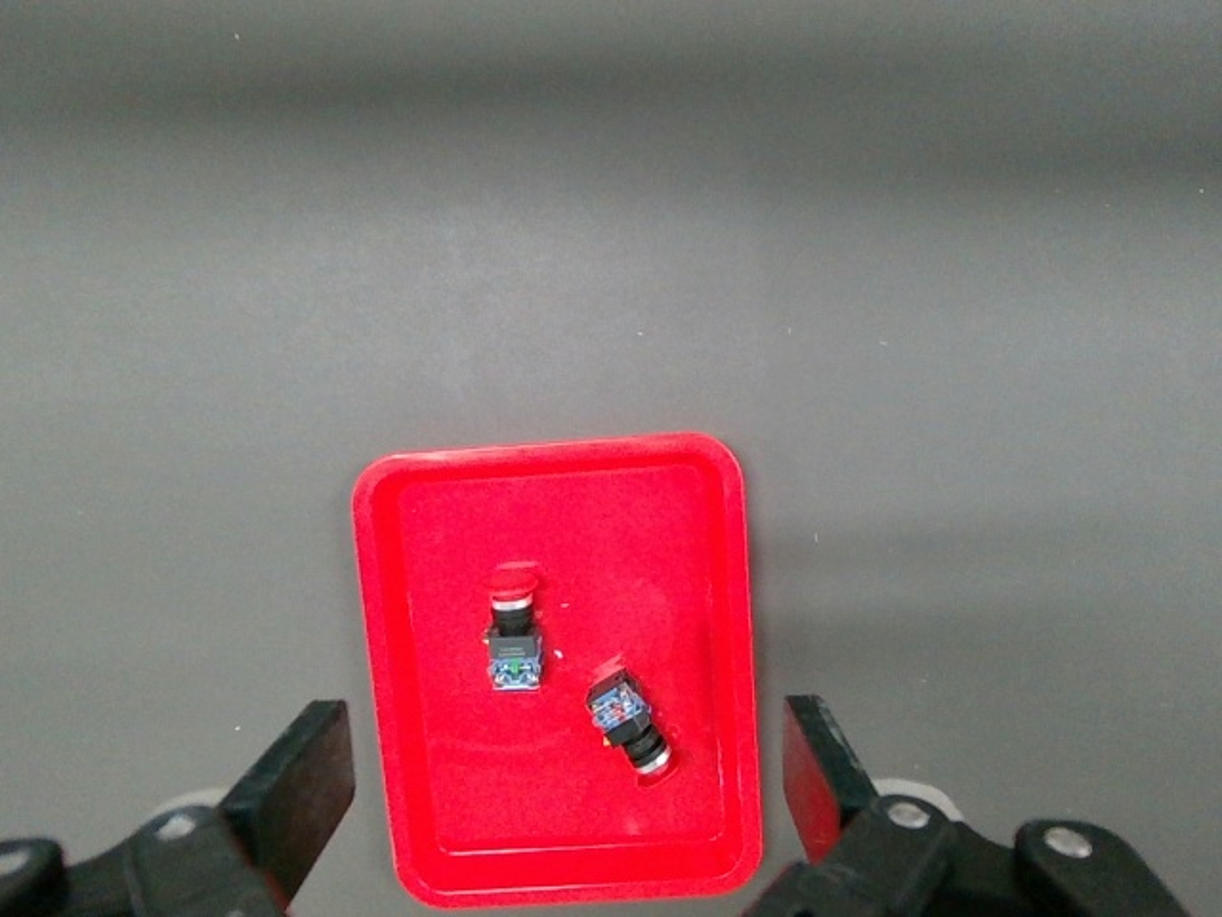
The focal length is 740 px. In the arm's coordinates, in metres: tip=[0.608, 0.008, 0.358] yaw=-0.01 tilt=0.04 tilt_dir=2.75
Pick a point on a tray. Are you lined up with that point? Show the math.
Tray: at (422, 767)
Where the gripper would land: (621, 516)
Error right in the picture ~ -0.152 m
Error up in the picture ~ -0.187 m
Picture right, in the arm's axes = (cos(yaw), sin(yaw)) = (cos(-0.01), sin(-0.01)) = (1.000, -0.010)
Picture up, in the arm's axes = (-sin(yaw), cos(yaw)) = (0.010, 1.000)
Move = error right * picture right + error up * picture up = -0.152 * (1.000, -0.010) + (-0.187) * (0.010, 1.000) = (-0.154, -0.185) m
New position = tip + move = (0.608, 0.008) + (-0.154, -0.185) = (0.454, -0.177) m
Length of the move = sqrt((-0.154)**2 + (-0.185)**2) = 0.241 m
Lined up (within 0.02 m)? 0.241 >= 0.02, so no
